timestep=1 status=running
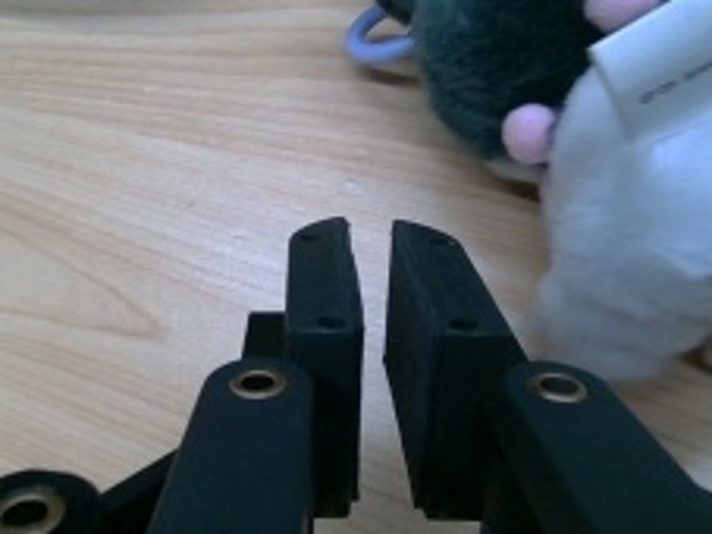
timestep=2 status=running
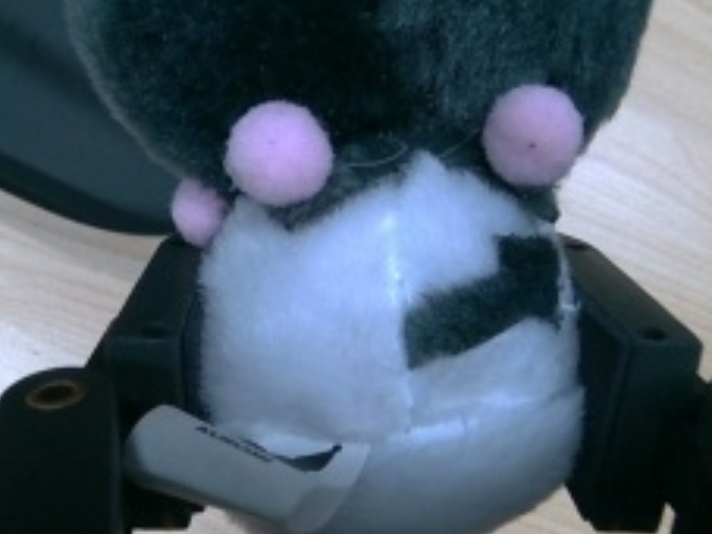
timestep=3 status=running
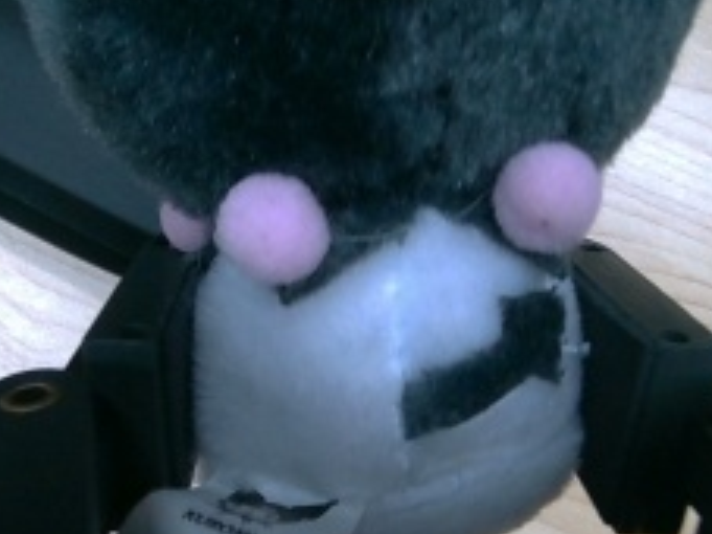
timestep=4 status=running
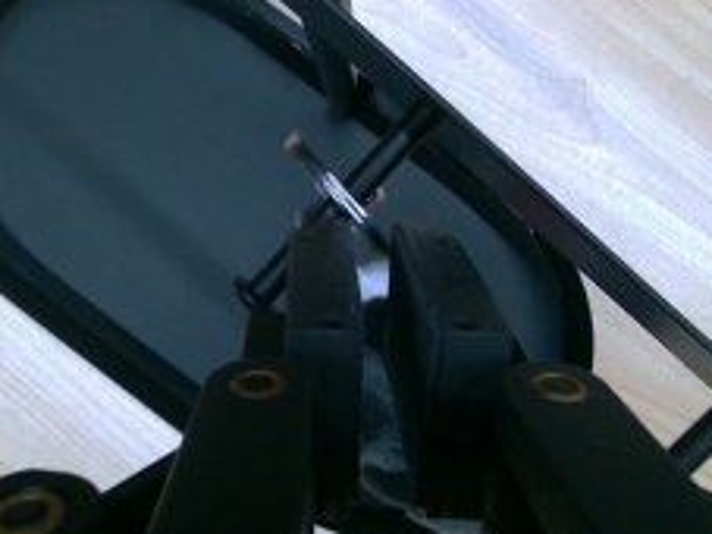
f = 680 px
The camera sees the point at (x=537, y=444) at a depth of 65 millimeters.
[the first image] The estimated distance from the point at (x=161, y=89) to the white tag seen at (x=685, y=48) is 136 millimeters.
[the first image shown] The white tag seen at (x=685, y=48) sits 81 millimeters from the camera.
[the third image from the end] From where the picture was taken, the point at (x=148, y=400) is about 71 millimeters away.
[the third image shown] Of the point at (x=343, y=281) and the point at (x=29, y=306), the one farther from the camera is the point at (x=29, y=306).
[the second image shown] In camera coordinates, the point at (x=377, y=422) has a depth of 67 millimeters.
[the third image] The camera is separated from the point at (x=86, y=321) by 199 millimeters.
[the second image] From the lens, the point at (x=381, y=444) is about 67 millimeters away.
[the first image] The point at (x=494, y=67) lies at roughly 121 millimeters from the camera.
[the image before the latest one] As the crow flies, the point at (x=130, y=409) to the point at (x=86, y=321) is 140 millimeters.
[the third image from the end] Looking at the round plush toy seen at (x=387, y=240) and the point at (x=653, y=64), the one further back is the point at (x=653, y=64).
